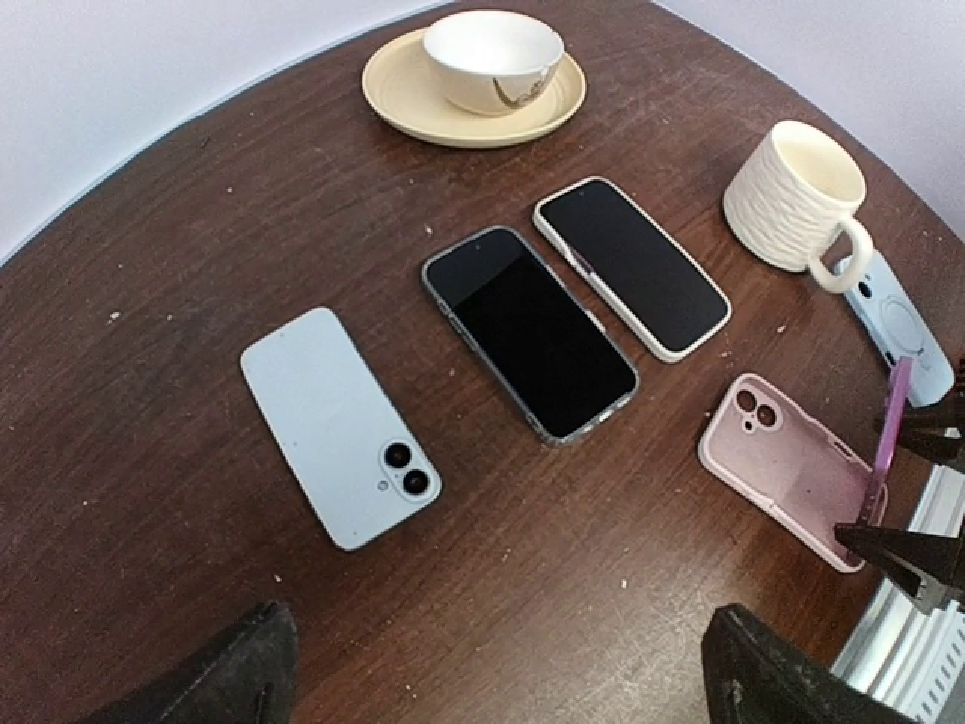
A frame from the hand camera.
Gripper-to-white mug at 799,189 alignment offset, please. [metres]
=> Right by 0.211 m, up by 0.085 m.
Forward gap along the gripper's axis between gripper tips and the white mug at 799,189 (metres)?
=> About 0.267 m.
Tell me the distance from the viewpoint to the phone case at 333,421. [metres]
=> About 0.285 m.
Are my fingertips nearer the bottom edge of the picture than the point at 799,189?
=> Yes.
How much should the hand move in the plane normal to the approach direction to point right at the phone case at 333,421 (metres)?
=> Left by 0.097 m, down by 0.054 m.
